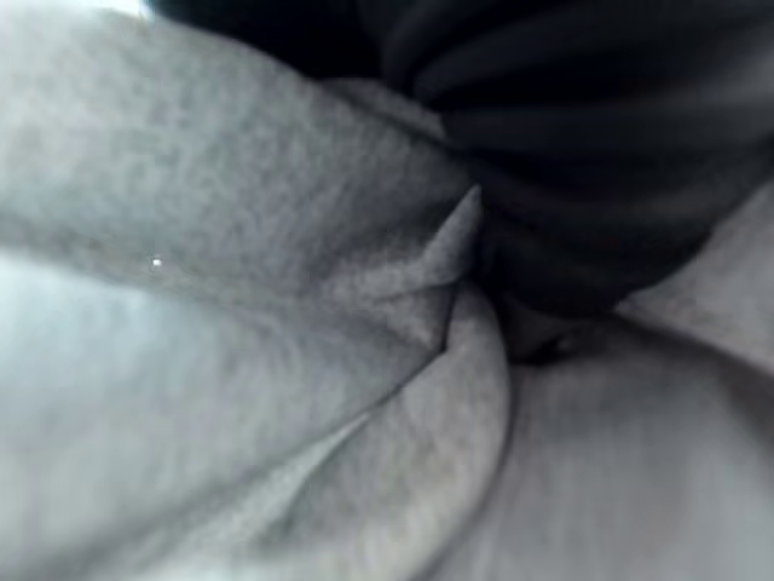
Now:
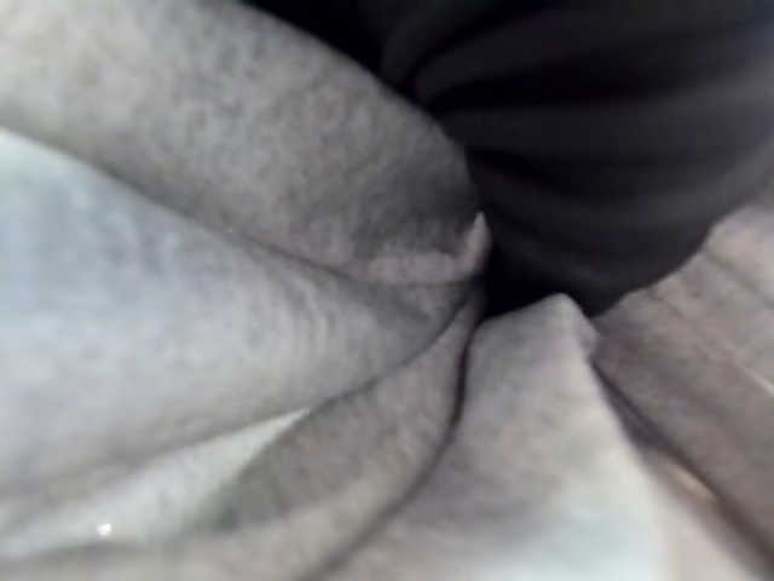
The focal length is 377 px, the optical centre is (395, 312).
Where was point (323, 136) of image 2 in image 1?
moved
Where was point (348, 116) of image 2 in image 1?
moved
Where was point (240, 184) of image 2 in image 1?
moved
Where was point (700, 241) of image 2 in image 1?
on the gripper
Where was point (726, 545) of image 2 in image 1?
out of view
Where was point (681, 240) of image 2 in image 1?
on the gripper
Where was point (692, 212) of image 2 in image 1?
on the gripper
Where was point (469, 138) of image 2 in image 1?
on the gripper
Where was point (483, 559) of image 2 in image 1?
out of view
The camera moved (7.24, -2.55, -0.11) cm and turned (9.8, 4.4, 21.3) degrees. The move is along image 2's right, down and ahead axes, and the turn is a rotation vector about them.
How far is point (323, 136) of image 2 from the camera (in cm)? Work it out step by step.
In image 1: it moved, so can't triangulate
Depth ≈ 6.7 cm
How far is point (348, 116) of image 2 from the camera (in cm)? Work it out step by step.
In image 1: it moved, so can't triangulate
Depth ≈ 6.6 cm
